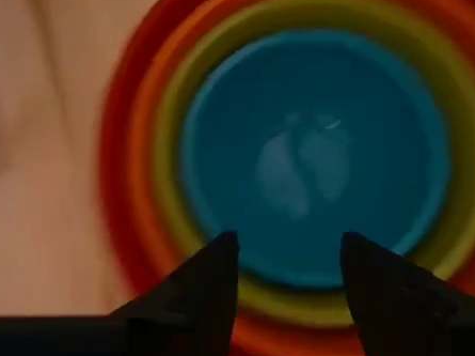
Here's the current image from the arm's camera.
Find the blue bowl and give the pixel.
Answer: <317, 153>
